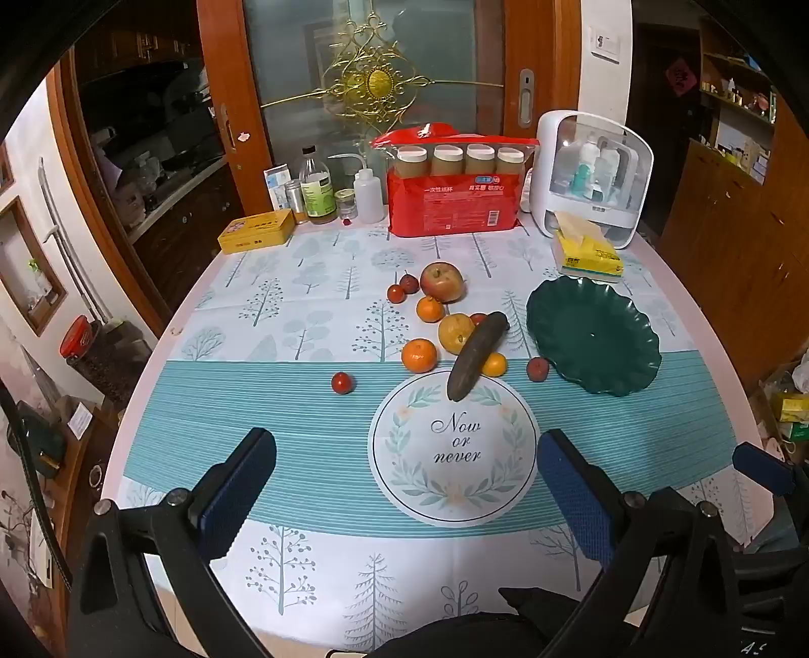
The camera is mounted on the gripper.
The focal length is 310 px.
(1) Suppose the red package stays put and the yellow tissue pack gets nudged away from it. Seen from the camera, does the yellow tissue pack slide right or left?
A) right
B) left
Solution: A
(2) To keep the part of the yellow tin at (256, 231) in the shot while discarding one half, left or right, which half goes?
A) right
B) left
Solution: A
(3) If the arm carries something sideways from the largest to the yellow tissue pack, which direction does it move across the picture, right or left?
A) left
B) right
Solution: B
